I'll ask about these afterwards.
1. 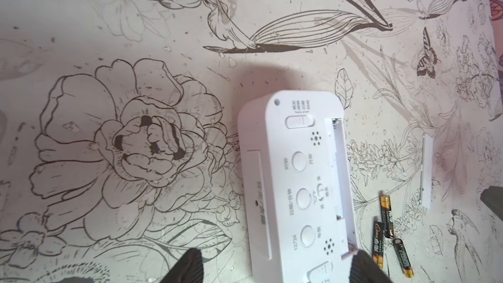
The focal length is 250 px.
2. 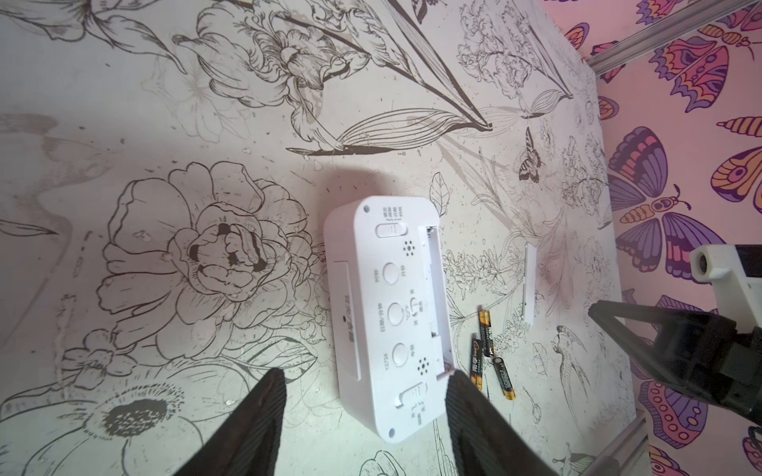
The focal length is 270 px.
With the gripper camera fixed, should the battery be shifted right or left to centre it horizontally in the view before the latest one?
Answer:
left
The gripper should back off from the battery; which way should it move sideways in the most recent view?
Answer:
left
